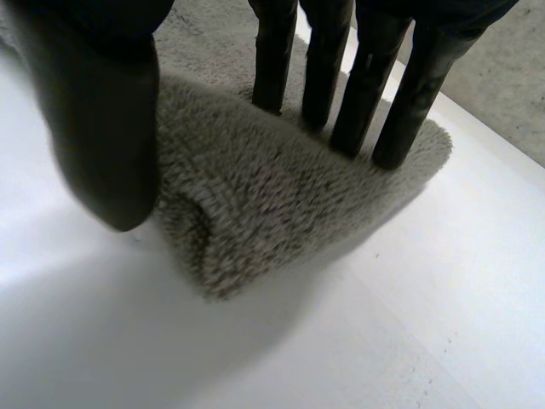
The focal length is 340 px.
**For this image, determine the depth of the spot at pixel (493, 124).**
Approx. 55.5 cm.

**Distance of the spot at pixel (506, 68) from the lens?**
Approx. 52.6 cm.

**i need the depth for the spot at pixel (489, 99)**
Approx. 55.1 cm.

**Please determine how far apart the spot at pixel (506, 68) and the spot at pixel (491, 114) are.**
Approx. 7.1 cm.

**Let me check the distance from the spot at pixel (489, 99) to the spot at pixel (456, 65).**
Approx. 7.9 cm.

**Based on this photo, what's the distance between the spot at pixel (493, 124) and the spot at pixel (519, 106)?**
Approx. 4.3 cm.

